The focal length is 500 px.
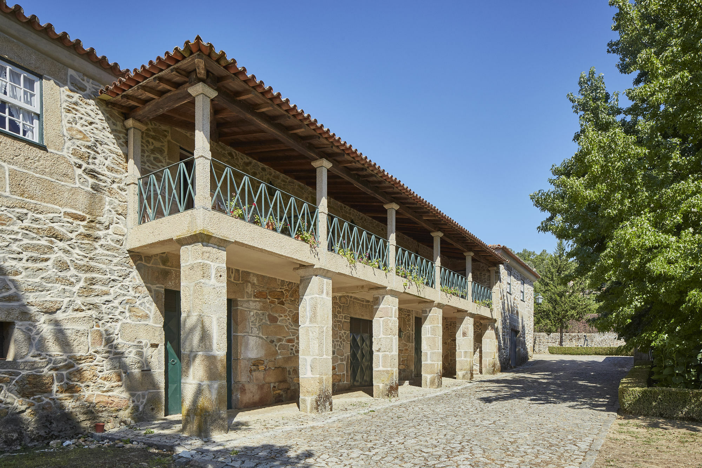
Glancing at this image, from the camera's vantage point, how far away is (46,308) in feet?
20.9

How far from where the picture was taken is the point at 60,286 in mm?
6555

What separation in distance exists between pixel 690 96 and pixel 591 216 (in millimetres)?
3558

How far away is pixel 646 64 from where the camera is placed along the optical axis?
870 cm

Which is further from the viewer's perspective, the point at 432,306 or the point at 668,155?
the point at 432,306

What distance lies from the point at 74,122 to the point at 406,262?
842cm

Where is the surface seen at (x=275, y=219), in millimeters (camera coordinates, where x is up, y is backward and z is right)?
(270, -9352, -1410)

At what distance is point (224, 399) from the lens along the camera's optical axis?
6.53 metres

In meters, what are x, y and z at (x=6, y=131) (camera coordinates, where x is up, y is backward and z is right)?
(1.27, -6.18, -4.26)

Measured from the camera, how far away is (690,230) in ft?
25.3

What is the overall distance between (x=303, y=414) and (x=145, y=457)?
3.40m

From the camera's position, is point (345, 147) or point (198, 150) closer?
point (198, 150)

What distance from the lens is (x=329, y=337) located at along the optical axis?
8.87m

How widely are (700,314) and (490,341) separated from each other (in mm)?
10650

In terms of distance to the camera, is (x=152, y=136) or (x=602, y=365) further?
(x=602, y=365)

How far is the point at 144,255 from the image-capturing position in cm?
775

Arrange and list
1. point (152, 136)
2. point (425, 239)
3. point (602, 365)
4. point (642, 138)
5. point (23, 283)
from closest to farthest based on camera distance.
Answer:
point (23, 283), point (152, 136), point (642, 138), point (425, 239), point (602, 365)

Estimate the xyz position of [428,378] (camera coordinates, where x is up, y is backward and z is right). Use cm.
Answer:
(-387, -1341, 209)

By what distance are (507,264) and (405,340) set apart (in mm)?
7626

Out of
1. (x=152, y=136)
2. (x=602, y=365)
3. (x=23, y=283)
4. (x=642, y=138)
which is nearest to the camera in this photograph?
(x=23, y=283)

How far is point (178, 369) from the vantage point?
26.9ft

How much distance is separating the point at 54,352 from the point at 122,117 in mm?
3607

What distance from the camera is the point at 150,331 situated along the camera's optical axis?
759 cm
